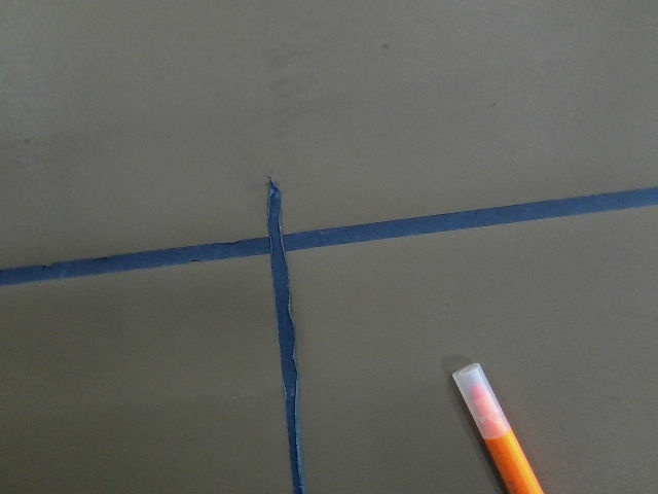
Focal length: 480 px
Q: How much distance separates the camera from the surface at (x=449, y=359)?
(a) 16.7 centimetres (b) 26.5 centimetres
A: (b)
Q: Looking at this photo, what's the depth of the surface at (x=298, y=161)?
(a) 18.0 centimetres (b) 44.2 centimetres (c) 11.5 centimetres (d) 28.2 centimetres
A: (d)
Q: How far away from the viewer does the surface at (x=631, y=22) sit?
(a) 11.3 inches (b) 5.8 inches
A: (a)
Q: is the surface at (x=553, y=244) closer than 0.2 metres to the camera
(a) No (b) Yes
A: (a)
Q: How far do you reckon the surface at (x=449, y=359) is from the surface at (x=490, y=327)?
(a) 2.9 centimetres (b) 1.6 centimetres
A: (a)
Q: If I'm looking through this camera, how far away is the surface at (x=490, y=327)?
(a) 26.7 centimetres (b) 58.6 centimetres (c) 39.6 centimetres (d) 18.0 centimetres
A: (a)
